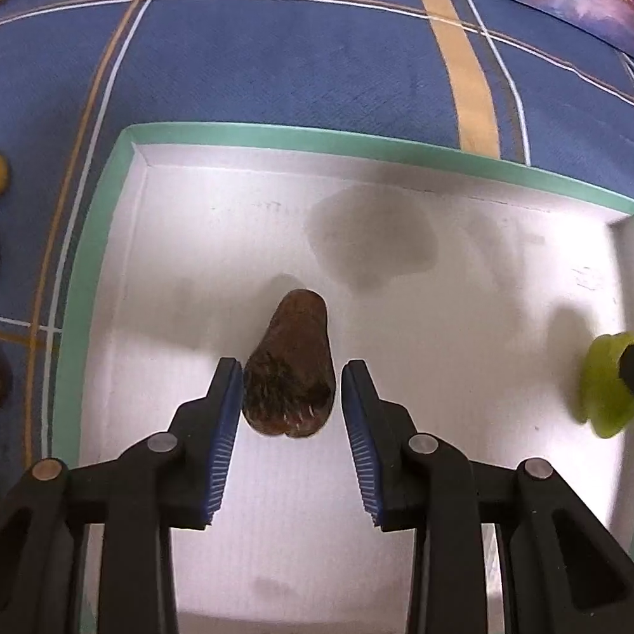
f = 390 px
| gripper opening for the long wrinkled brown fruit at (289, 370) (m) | 0.028 |
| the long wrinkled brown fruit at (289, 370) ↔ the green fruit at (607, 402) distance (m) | 0.143 |
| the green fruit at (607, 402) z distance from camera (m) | 0.121 |
